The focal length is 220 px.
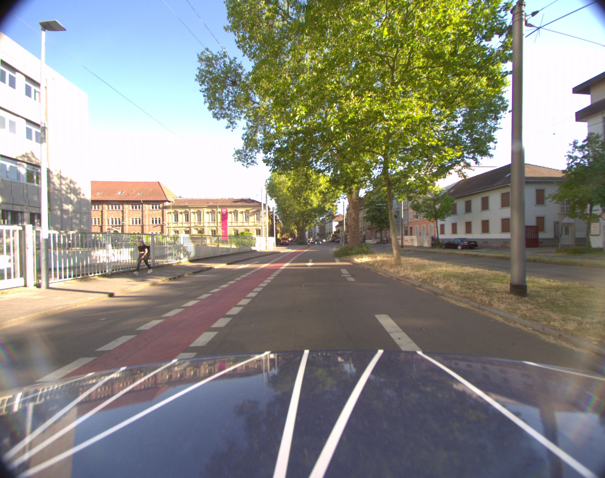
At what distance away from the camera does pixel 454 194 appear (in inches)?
1425

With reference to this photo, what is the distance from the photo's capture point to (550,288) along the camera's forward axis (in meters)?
5.81

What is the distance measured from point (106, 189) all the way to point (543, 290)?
7535 cm

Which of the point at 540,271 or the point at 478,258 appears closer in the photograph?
the point at 540,271

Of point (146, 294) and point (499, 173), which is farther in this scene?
point (499, 173)

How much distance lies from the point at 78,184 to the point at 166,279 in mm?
31482

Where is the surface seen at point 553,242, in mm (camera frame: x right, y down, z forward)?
(30236, 456, 25696)

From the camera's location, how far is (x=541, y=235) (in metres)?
25.5

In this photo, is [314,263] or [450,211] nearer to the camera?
[314,263]

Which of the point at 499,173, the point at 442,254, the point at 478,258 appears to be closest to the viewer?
the point at 478,258

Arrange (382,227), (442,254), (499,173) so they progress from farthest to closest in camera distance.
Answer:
(382,227) > (499,173) > (442,254)

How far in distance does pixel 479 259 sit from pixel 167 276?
2008 cm

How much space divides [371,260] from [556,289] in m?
7.78

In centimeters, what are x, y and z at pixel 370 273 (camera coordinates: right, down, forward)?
(310, 158, 988)

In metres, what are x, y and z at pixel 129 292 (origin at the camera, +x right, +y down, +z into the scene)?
(-5.93, 1.84, 7.65)

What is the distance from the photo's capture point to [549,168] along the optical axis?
2879 centimetres

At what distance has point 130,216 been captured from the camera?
53633 millimetres

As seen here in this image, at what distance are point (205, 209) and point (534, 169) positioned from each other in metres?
60.7

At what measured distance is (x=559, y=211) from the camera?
1011 inches

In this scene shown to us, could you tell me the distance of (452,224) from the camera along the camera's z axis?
1425 inches

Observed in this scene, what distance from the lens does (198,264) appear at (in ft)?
51.1

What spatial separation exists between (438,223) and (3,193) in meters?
51.4

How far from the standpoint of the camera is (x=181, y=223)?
54470 mm
